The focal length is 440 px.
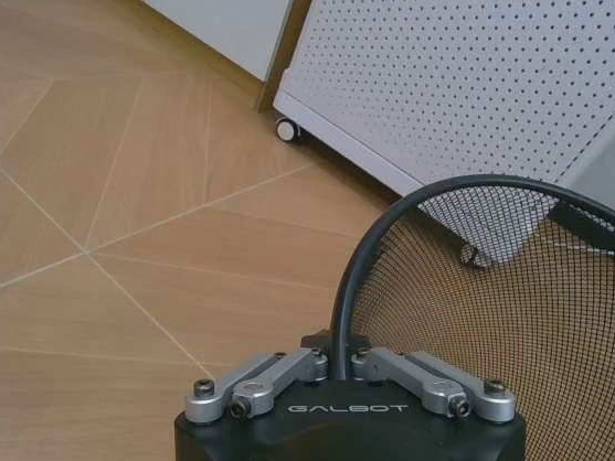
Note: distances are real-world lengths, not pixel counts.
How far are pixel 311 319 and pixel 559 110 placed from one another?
469 mm

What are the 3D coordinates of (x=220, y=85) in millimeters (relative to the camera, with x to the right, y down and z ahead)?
(-205, -341, 1032)

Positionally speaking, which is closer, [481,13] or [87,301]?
[87,301]

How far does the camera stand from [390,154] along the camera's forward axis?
2.624 feet

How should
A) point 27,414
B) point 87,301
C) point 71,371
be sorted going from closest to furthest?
1. point 27,414
2. point 71,371
3. point 87,301

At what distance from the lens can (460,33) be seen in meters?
0.667

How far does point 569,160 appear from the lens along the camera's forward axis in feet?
2.131

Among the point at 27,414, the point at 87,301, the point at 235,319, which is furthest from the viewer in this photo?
the point at 235,319

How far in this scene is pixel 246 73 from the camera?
40.90 inches

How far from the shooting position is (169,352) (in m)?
0.475

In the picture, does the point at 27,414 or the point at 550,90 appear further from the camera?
the point at 550,90

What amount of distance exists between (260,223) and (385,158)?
10.68 inches

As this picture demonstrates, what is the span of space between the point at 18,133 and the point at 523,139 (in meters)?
0.769

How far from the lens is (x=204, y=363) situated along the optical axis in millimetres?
479

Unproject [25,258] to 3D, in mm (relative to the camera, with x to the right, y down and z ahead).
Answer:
(-324, 32, 499)

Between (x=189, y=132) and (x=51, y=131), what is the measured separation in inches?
9.06

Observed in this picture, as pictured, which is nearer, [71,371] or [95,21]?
[71,371]

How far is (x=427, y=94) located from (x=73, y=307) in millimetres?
606

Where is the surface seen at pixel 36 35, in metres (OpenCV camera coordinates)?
(-0.555, -0.399, 0.902)

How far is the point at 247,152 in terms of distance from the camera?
2.800 feet

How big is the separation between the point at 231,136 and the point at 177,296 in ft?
1.430

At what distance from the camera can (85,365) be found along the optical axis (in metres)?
0.431

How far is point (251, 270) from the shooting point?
2.027 feet
